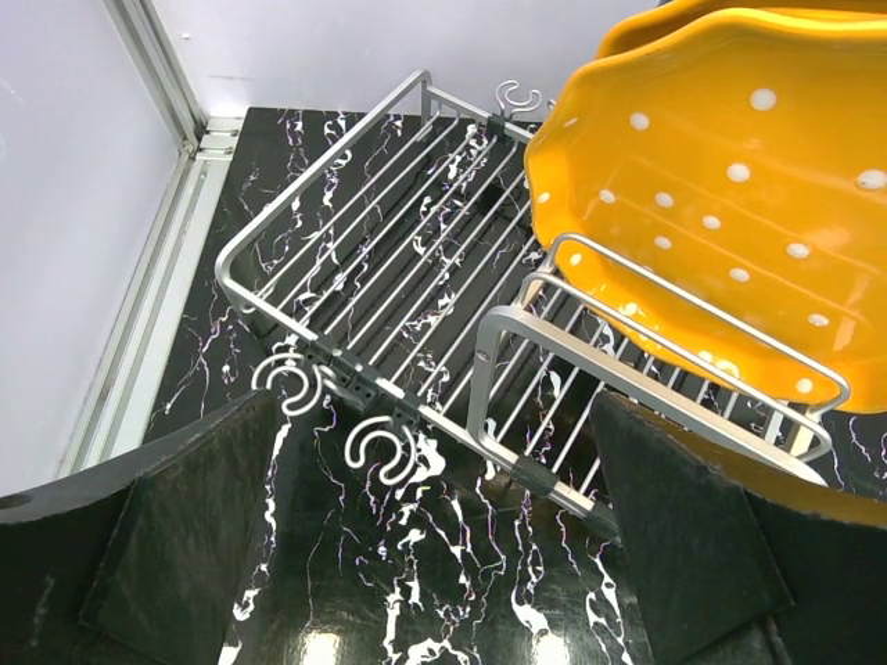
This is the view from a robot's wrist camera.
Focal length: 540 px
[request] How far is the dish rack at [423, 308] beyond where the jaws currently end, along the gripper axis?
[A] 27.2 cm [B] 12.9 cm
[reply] A
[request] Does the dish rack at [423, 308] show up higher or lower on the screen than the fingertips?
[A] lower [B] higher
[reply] B
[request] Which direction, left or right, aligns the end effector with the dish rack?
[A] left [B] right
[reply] A
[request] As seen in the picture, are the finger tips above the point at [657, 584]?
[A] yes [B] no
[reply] A
